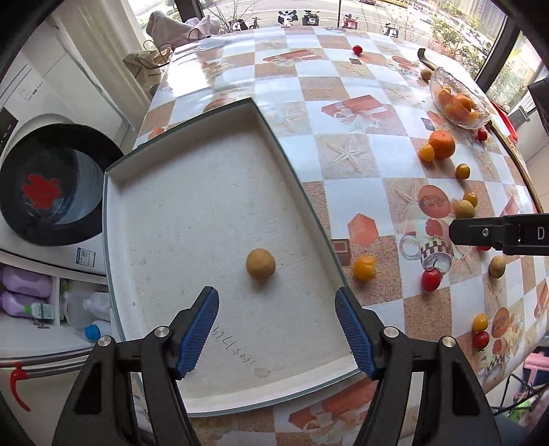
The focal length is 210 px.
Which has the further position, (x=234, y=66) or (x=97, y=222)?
(x=97, y=222)

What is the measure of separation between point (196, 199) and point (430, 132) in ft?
1.063

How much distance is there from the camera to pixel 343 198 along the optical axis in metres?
0.202

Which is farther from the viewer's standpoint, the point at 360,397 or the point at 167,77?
the point at 167,77

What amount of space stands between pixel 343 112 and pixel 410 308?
0.244m

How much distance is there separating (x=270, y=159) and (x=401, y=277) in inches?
7.10

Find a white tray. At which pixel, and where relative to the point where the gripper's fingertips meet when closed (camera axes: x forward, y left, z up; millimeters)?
(192, 191), offset (82, 90, 80)

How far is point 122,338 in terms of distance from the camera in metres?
0.145

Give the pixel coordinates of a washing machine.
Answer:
[47, 181]

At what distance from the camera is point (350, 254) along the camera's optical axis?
0.615ft

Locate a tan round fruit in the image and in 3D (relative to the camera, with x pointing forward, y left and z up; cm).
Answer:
(260, 263), at (16.5, 1.3, -2.3)

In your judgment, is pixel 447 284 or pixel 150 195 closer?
pixel 447 284

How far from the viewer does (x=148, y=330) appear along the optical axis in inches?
6.93

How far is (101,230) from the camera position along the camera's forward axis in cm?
58.6

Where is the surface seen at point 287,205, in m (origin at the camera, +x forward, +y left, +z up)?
(0.201, -0.011, 0.028)

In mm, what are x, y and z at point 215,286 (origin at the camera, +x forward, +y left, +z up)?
(183, 55, -47)

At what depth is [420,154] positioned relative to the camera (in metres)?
0.204

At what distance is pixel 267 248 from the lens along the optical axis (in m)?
0.190

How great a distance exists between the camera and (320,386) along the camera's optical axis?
0.129m

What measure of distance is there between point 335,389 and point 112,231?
11.27 inches
